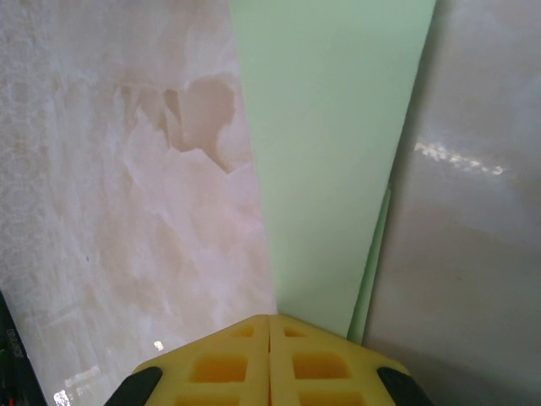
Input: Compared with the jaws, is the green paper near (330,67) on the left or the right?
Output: right
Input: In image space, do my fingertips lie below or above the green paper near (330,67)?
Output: below
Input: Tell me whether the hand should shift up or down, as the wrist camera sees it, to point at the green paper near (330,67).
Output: up
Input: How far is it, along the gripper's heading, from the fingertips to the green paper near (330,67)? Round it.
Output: 1 centimeter
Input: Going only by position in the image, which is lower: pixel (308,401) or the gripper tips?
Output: pixel (308,401)
